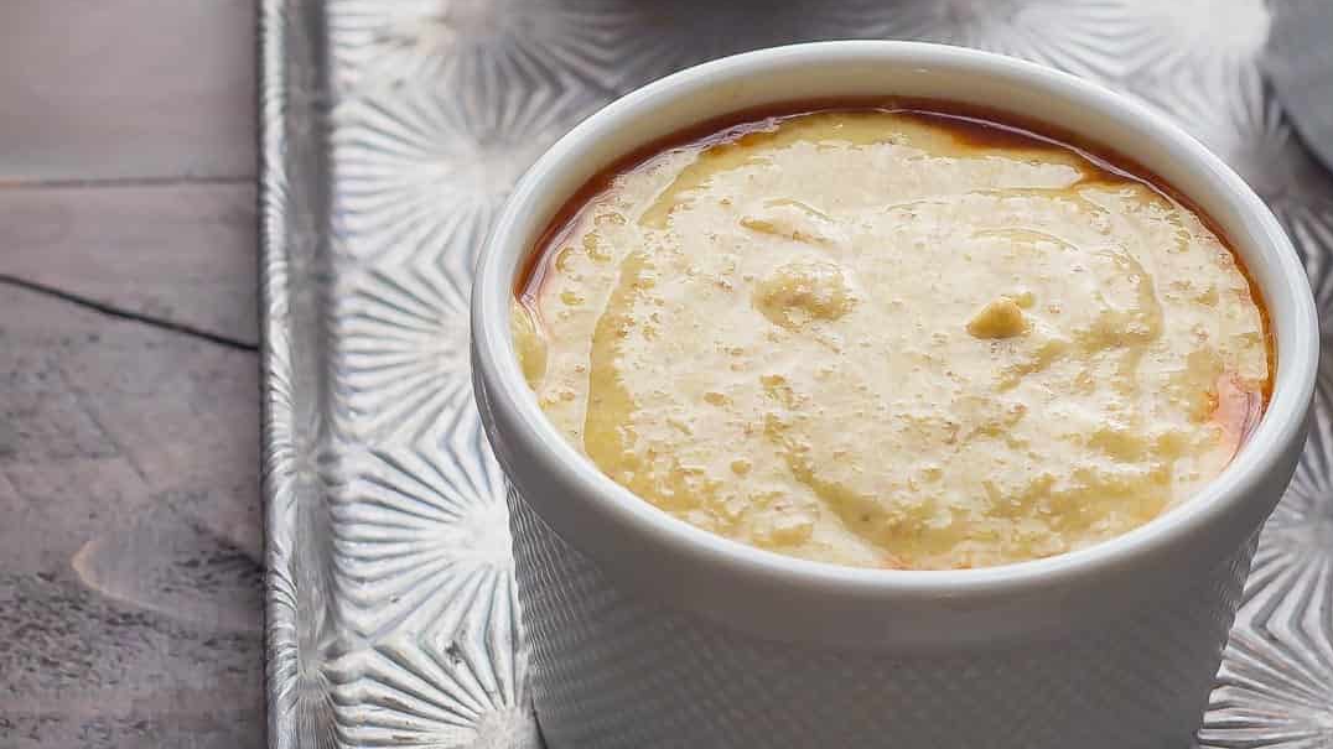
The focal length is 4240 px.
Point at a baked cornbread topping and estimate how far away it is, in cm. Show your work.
Location: (895, 342)
Opposite edges: (513, 308), (1269, 368)
Apparent span = √((1269 − 513)² + (368 − 308)²) = 758 px
Actual span ≈ 8.9 cm
Depth = focal length × actual span ÷ apparent span = 4240 × 8.9 ÷ 758 = 49.8 cm
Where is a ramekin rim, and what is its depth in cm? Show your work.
Location: (898, 580)
Opposite edges: (471, 320), (1313, 359)
Apparent span = √((1313 − 471)² + (359 − 320)²) = 843 px
Actual span ≈ 9.6 cm
Depth = focal length × actual span ÷ apparent span = 4240 × 9.6 ÷ 843 = 48.3 cm
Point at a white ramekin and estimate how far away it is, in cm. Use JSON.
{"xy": [854, 658], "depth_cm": 46.7}
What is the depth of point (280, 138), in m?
0.595
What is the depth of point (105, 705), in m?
0.530
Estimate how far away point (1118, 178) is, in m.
0.523
